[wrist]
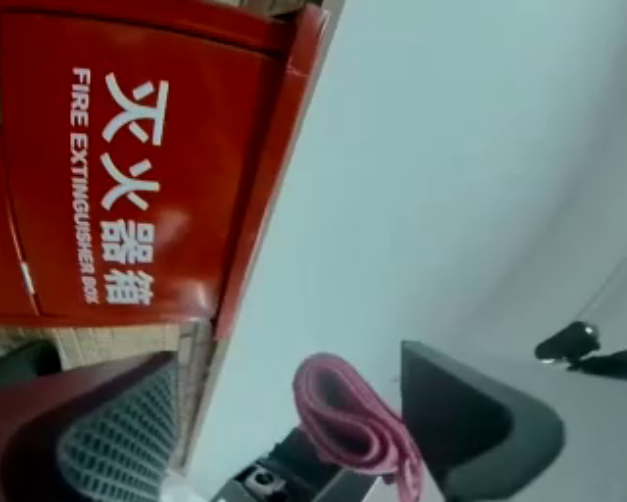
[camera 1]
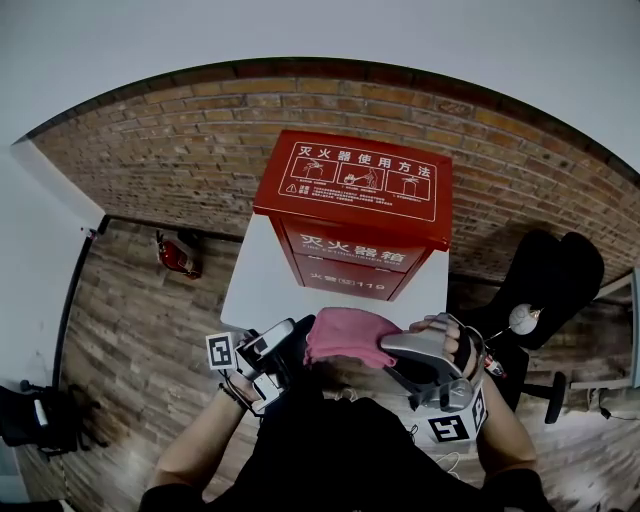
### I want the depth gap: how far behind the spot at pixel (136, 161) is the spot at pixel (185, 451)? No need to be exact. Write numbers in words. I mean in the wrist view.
One hundred eighty-seven centimetres

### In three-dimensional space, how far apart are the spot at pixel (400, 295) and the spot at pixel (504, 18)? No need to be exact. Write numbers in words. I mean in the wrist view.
Ninety-eight centimetres

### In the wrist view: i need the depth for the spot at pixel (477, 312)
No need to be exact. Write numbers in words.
One hundred ninety-five centimetres

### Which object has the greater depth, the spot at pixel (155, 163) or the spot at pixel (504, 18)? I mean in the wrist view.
The spot at pixel (504, 18)

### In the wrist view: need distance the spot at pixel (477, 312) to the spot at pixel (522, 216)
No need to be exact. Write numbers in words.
Ninety-two centimetres

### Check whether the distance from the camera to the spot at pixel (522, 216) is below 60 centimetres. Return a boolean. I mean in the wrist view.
False

